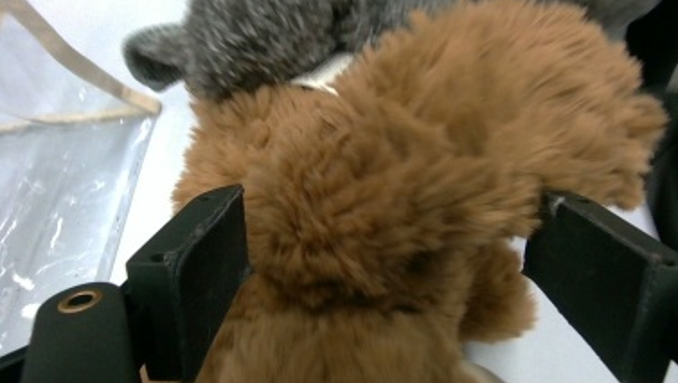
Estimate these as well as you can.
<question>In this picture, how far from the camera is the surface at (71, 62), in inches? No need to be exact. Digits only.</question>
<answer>8</answer>
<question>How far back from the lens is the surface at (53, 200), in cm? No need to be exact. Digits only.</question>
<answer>28</answer>
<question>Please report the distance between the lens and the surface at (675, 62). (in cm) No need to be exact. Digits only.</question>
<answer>41</answer>
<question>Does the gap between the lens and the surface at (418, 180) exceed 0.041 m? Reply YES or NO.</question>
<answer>YES</answer>
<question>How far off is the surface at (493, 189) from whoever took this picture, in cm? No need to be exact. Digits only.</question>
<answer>9</answer>
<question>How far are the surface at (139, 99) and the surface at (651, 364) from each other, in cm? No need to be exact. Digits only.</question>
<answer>30</answer>
